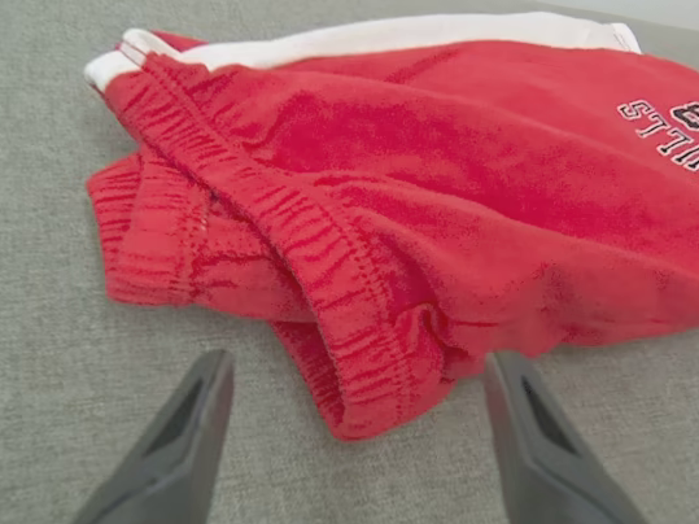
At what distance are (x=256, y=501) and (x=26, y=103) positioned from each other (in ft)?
0.473

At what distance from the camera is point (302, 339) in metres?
0.160

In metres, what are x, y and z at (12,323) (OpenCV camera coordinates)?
(-0.080, 0.015, 0.151)

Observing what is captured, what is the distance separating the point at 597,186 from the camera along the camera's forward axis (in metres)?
0.192

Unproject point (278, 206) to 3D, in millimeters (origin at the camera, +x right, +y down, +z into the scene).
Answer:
(-17, -13, 149)

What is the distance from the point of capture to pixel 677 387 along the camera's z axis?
7.84 inches

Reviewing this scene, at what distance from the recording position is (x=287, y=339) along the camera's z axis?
162 mm

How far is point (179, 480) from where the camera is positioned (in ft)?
0.255

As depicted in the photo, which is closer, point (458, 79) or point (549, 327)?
point (549, 327)

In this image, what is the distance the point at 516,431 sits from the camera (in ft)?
0.270

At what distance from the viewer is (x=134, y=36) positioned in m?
0.177

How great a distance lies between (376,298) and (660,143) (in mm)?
171

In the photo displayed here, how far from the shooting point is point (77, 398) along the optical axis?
5.63 inches

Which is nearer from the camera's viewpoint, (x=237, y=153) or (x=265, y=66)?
(x=237, y=153)

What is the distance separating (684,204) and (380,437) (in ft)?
0.391

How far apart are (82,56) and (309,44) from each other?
81mm

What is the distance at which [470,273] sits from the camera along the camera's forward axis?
0.475 feet

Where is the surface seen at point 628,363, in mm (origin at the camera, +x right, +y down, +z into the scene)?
(88, 32, 198)

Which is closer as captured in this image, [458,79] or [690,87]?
[458,79]

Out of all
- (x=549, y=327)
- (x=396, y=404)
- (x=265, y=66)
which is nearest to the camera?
(x=396, y=404)

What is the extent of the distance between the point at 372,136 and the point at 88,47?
0.117 metres

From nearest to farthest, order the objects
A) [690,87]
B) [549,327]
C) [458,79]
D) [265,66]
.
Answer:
[549,327], [265,66], [458,79], [690,87]
